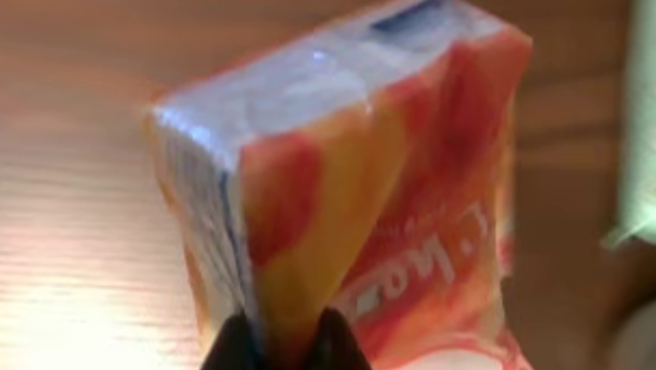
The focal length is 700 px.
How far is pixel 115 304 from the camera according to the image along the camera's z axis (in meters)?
0.28

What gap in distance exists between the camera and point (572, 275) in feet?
0.99

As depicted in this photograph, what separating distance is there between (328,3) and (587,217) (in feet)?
0.45

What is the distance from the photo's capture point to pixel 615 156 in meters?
0.29

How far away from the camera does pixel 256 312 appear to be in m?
0.09

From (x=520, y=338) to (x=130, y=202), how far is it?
0.17 metres

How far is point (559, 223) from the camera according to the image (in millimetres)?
296

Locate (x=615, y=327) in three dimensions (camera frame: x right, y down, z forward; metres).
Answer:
(0.120, 0.059, 0.311)

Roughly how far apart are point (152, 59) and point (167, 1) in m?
0.02

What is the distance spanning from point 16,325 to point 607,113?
0.817 ft

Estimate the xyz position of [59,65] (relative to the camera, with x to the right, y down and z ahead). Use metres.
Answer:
(-0.100, -0.044, 0.251)

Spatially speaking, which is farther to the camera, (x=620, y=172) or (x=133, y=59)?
(x=620, y=172)

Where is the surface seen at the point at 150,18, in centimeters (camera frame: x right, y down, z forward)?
(-6.6, -6.2, 25.1)

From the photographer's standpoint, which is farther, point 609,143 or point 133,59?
point 609,143

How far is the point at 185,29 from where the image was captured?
0.25m

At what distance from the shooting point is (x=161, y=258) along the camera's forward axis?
0.28 meters

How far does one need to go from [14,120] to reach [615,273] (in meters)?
0.25

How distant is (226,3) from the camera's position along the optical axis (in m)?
0.25

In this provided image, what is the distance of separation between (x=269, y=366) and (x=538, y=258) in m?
0.23

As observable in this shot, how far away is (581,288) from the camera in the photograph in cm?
30.5

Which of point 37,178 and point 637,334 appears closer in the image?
point 37,178
